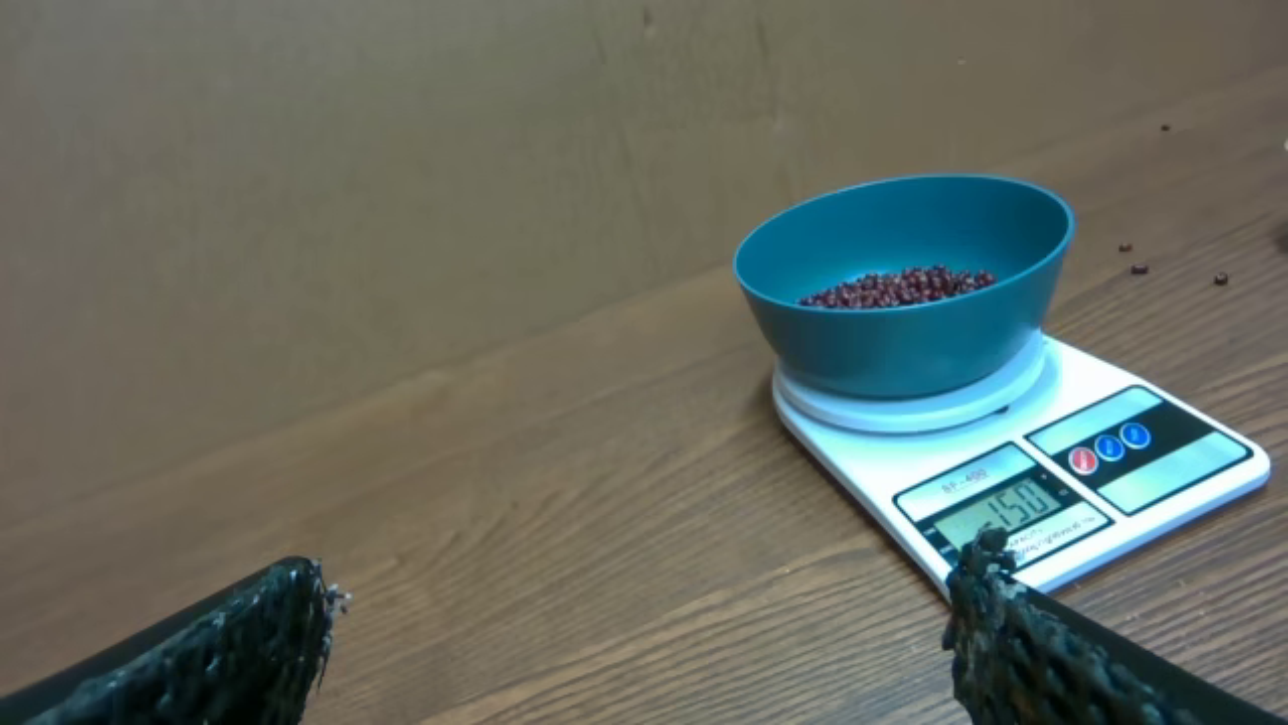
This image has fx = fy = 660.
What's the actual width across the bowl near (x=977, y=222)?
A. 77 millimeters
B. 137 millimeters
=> B
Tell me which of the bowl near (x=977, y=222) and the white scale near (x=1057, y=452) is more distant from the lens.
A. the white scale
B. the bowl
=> B
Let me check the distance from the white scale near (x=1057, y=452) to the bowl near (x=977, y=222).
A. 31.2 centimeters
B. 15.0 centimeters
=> B
